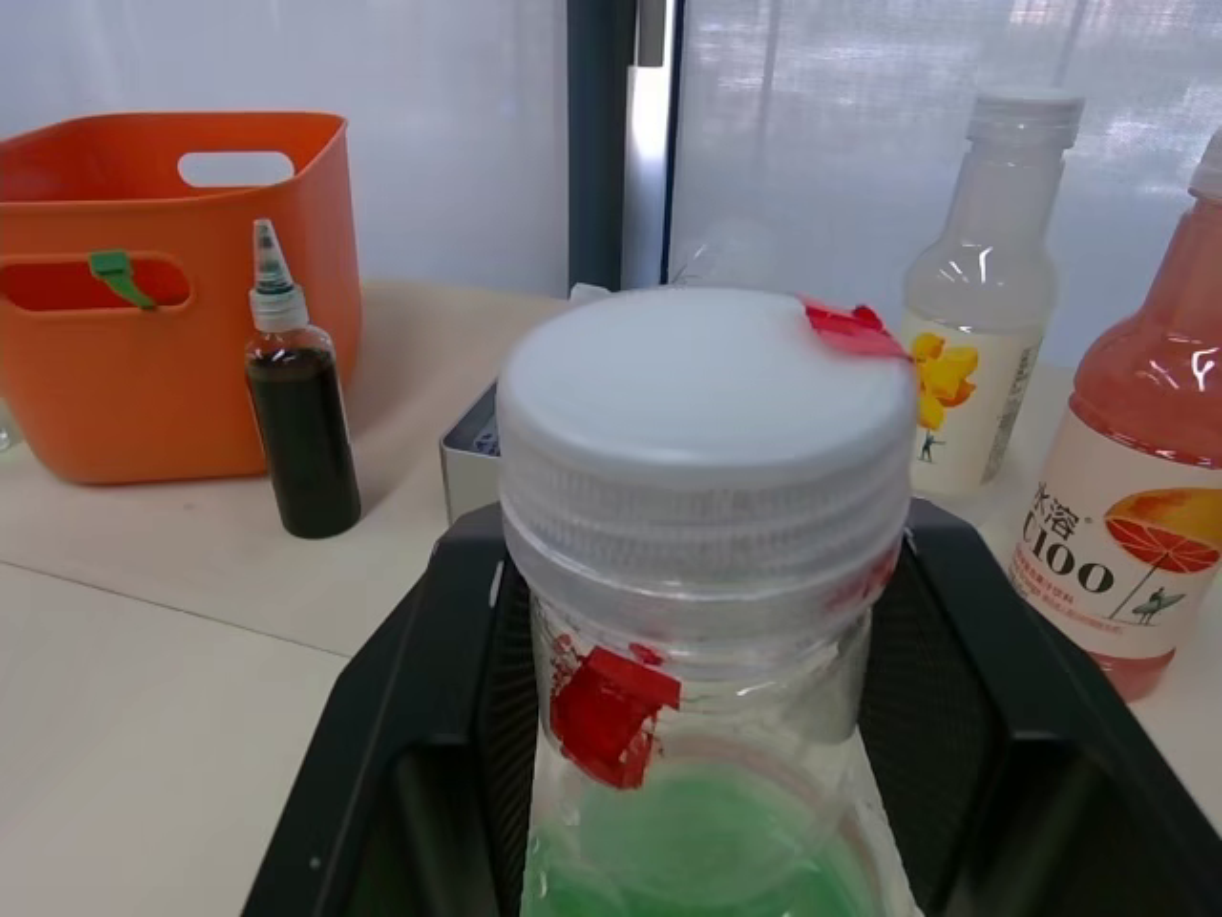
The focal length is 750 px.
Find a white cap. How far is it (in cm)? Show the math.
Pixel: (701, 413)
Edges: (502, 456), (908, 476)
Apparent size = sqrt((908 - 502)^2 + (476 - 456)^2) = 406 px
Physical size: about 3.4 cm
Distance = focal length * physical size / apparent size = 750 * 3.4 / 406 = 6.3 cm
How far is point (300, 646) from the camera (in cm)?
29.5
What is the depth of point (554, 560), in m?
0.061
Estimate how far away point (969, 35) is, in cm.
59.1
